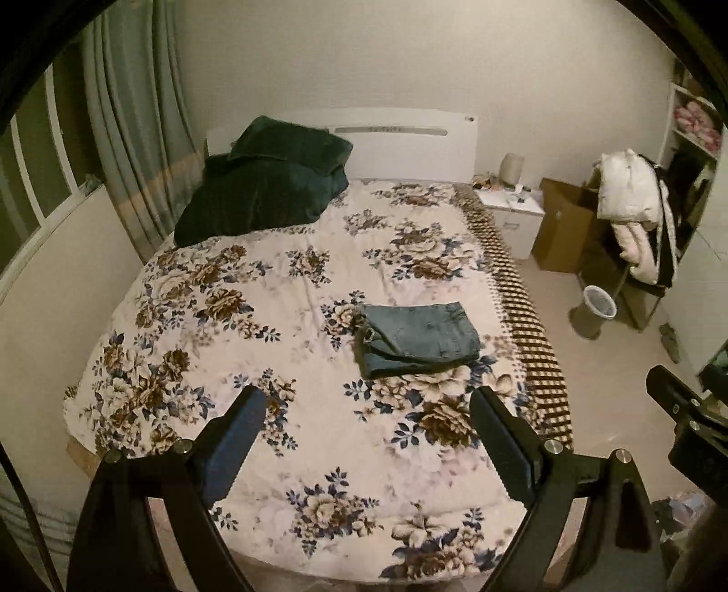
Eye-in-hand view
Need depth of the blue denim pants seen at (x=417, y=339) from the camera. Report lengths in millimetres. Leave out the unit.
718
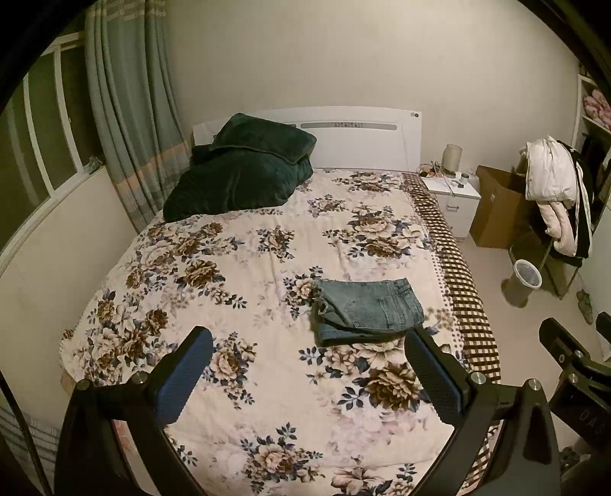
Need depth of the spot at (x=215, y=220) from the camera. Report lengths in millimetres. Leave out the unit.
1220
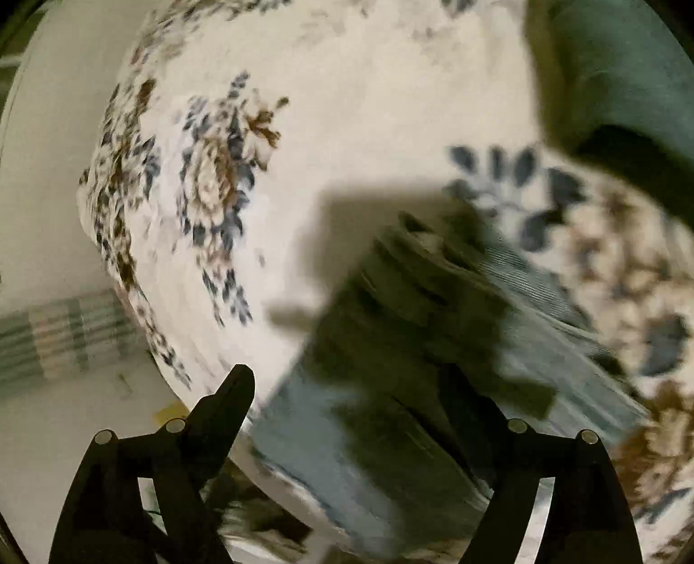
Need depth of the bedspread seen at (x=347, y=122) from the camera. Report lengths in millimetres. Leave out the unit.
139
